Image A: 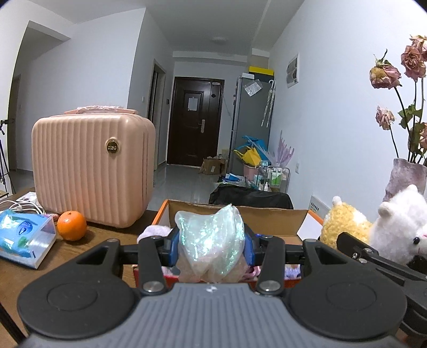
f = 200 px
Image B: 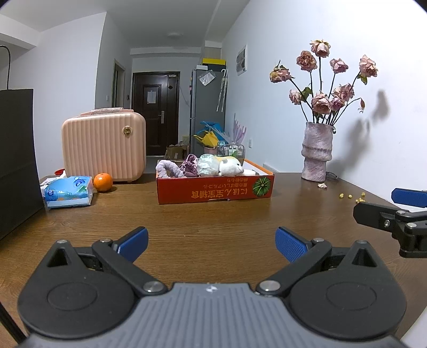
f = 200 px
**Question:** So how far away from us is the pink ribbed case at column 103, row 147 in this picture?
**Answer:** Around 2ft.

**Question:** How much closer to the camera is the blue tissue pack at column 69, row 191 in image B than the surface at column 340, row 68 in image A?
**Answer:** 2ft.

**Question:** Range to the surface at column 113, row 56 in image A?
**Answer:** Around 7ft.

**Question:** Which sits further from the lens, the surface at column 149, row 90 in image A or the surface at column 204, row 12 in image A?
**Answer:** The surface at column 149, row 90 in image A.

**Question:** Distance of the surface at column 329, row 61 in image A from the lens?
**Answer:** Around 4ft.

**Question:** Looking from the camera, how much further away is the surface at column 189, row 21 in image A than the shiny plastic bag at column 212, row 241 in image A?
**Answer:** Around 8ft.

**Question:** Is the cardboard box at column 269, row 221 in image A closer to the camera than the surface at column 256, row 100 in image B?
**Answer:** Yes.

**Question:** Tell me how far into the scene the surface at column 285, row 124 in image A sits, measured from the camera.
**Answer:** Around 7ft.

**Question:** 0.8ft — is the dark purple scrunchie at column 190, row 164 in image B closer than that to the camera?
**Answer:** No.

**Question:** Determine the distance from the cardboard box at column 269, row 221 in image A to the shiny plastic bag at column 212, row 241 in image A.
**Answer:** Around 1ft.

